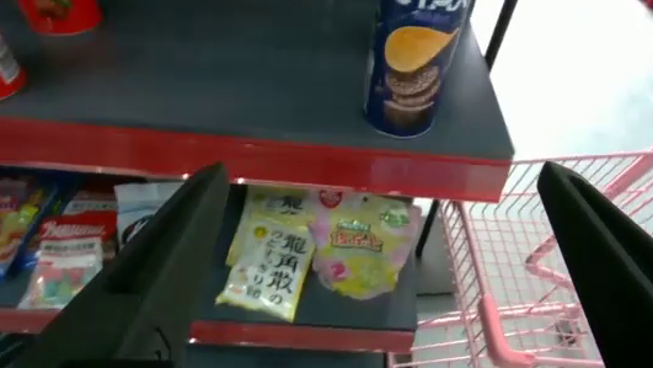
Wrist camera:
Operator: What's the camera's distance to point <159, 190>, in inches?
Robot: That's 30in.
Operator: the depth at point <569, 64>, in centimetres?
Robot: It's roughly 223cm from the lens.
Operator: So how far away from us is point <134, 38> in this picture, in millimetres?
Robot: 442mm, roughly.
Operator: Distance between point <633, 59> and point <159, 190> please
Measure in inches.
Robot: About 107in, straight-line.
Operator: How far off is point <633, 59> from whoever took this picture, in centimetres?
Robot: 231cm.
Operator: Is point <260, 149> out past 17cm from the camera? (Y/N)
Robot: Y
